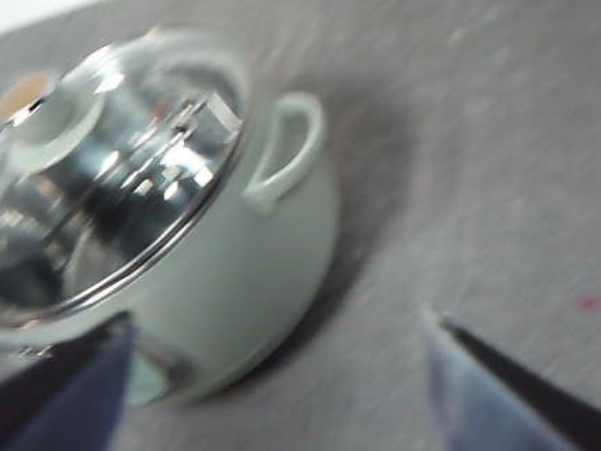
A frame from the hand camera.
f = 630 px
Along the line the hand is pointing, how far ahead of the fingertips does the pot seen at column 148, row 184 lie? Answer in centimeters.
35.3 cm
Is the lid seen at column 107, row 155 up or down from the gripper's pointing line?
down
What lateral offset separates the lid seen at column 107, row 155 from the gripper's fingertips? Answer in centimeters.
left: 13.7 cm
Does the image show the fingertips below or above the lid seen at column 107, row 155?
below
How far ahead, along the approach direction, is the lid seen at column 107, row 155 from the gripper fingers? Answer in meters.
0.345 m
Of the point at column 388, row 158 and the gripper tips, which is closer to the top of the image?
the point at column 388, row 158
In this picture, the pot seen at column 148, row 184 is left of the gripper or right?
left
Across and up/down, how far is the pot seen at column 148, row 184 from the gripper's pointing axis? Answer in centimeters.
left: 11.0 cm, down: 9.4 cm
